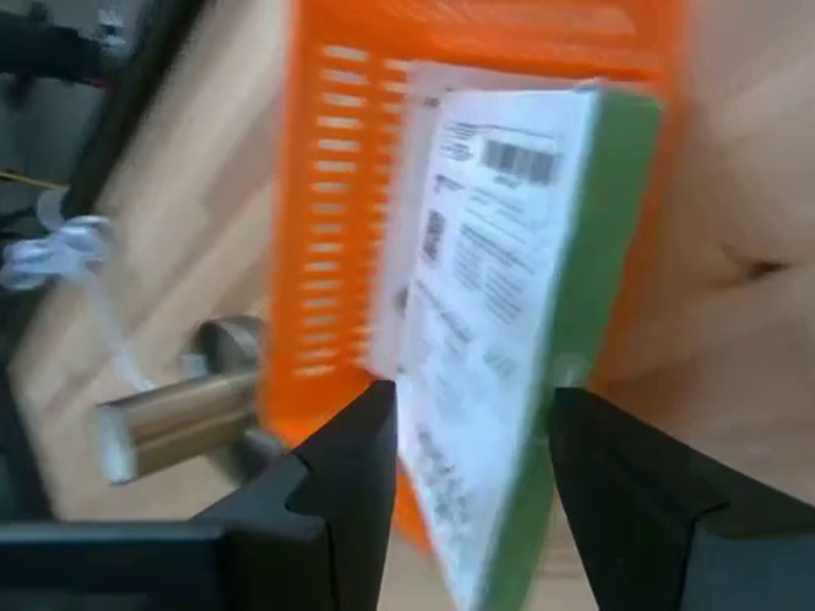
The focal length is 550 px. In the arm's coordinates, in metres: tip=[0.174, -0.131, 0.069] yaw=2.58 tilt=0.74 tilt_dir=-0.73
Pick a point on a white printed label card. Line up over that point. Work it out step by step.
White printed label card: at (493, 255)
Where the gripper would land: (502, 392)
Offset right in the image ≈ -0.012 m
Offset up in the image ≈ 0.026 m
Image right, in the arm's axes = (cos(yaw), sin(yaw)) = (cos(2.58), sin(2.58)) = (-0.846, 0.533)
Image up, in the arm's axes = (-sin(yaw), cos(yaw)) = (-0.533, -0.846)
Move = offset right * image right + offset up * image up = -0.012 * (-0.846, 0.533) + 0.026 * (-0.533, -0.846) = (-0.004, -0.028) m
Target = tip + move = (0.174, -0.131) + (-0.004, -0.028) = (0.170, -0.159) m
Length of the move = sqrt((-0.004)^2 + (-0.028)^2) = 0.028 m
Lined up before moving (within 0.02 m)? 0.028 >= 0.02, so no
